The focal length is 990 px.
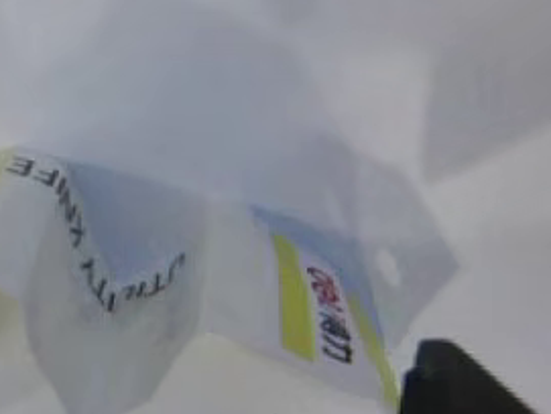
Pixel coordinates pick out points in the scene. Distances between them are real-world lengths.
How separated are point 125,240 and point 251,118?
2.9 cm

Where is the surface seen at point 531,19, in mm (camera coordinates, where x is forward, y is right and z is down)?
(148, 37, -27)

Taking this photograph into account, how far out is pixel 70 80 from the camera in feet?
0.490

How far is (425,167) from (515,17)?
2.6 centimetres

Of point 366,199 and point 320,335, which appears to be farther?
point 366,199

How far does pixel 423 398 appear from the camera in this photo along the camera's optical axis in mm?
109

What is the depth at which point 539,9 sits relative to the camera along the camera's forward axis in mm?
147

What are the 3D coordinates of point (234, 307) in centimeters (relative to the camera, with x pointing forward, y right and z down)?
(13.5, -0.6, 1.4)

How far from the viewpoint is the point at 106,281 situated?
0.533 feet

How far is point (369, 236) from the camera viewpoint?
0.532 ft

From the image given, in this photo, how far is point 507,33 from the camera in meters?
0.149

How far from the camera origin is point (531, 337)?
0.171m

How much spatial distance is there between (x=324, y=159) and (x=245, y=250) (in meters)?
0.020

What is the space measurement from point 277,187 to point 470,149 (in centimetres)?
3.0

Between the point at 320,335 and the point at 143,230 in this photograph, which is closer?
the point at 320,335

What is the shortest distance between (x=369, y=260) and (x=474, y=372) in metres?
0.053

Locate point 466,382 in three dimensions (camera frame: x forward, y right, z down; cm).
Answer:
(10.8, 2.0, 1.8)

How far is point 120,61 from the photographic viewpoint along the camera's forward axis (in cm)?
14.8

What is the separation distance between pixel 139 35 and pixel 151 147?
0.059ft

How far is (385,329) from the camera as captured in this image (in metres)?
0.170
